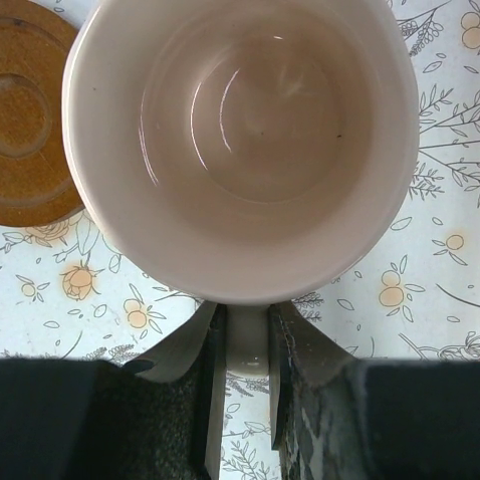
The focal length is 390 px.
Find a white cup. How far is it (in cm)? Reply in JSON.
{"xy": [232, 228], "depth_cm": 12.6}
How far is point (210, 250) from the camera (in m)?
0.116
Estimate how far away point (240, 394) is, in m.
0.223
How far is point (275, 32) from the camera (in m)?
0.125
